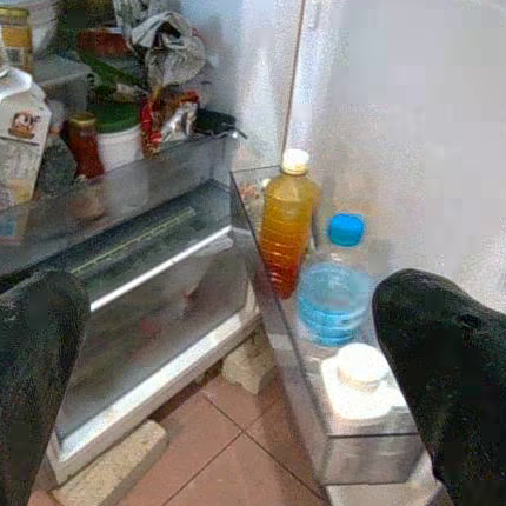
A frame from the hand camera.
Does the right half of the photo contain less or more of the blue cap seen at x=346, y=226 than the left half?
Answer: more
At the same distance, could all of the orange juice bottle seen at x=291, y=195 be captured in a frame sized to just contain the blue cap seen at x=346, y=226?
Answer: no
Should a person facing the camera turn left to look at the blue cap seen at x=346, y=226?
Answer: yes
